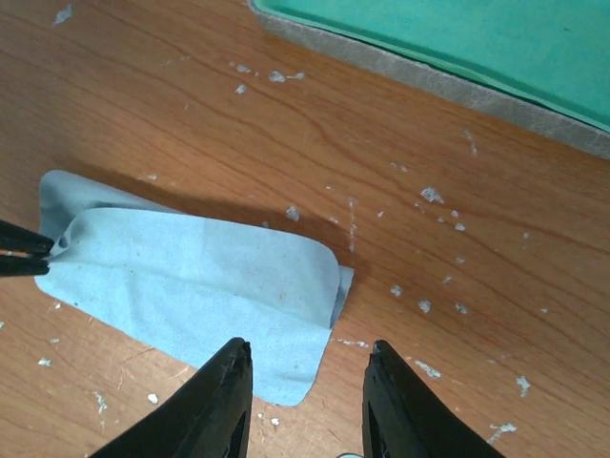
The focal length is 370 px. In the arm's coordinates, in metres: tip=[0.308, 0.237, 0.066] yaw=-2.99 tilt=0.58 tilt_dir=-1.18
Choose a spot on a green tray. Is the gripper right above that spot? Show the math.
Green tray: pixel (538, 52)
Going straight down, the gripper lands at: (331, 320)
Gap right in the picture ~ 0.081 m
Gap up in the picture ~ 0.103 m
Picture right, in the arm's axes = (cos(yaw), sin(yaw)) = (cos(-2.99), sin(-2.99)) = (-0.989, -0.151)
Picture up, in the arm's axes = (-sin(yaw), cos(yaw)) = (0.151, -0.989)
Move = gap right * picture right + gap up * picture up = 0.081 * (-0.989, -0.151) + 0.103 * (0.151, -0.989) = (-0.065, -0.114) m
Goal = tip + move = (0.308, 0.237) + (-0.065, -0.114) = (0.243, 0.123) m
Distance to move = sqrt((-0.065)**2 + (-0.114)**2) = 0.131 m
Lined up (within 0.02 m)? 0.131 >= 0.02, so no
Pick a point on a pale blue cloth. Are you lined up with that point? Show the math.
Pale blue cloth: pixel (187, 283)
Going straight down, the gripper lands at: (331, 320)
Gap right in the picture ~ -0.063 m
Gap up in the picture ~ 0.013 m
Picture right, in the arm's axes = (cos(yaw), sin(yaw)) = (cos(-2.99), sin(-2.99)) = (-0.989, -0.151)
Picture up, in the arm's axes = (-sin(yaw), cos(yaw)) = (0.151, -0.989)
Move = gap right * picture right + gap up * picture up = -0.063 * (-0.989, -0.151) + 0.013 * (0.151, -0.989) = (0.064, -0.003) m
Goal = tip + move = (0.308, 0.237) + (0.064, -0.003) = (0.372, 0.234) m
Distance to move = sqrt(0.064**2 + (-0.003)**2) = 0.064 m
Lined up (within 0.02 m)? 0.064 >= 0.02, so no
